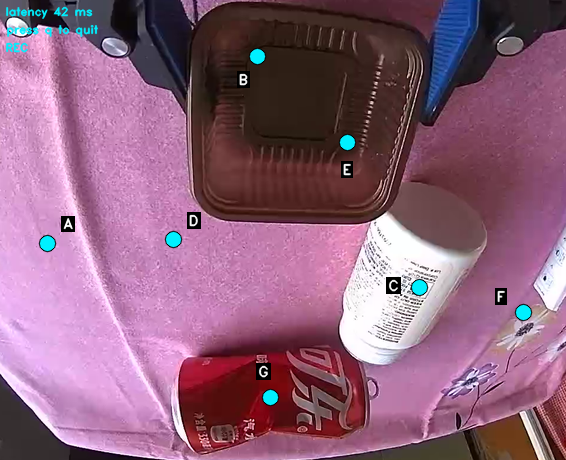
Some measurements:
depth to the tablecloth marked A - 15.6 centimetres
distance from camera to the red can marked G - 18.1 centimetres
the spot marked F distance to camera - 23.4 centimetres
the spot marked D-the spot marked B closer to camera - the spot marked B
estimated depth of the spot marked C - 12.4 centimetres
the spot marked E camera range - 12.0 centimetres
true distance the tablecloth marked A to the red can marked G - 13.9 centimetres
